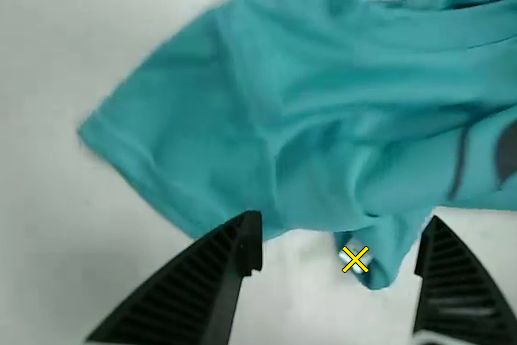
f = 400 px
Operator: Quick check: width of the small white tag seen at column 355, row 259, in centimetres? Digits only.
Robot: 2
